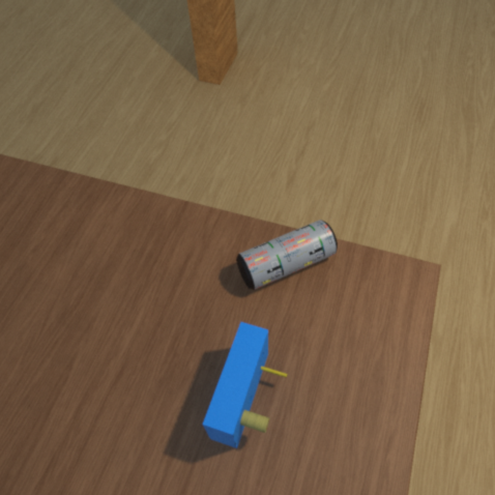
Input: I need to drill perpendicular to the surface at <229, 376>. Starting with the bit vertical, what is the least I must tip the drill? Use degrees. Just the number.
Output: 0
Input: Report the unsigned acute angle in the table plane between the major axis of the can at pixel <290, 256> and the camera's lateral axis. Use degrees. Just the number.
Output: 25
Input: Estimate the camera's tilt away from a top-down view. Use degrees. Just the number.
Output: 33
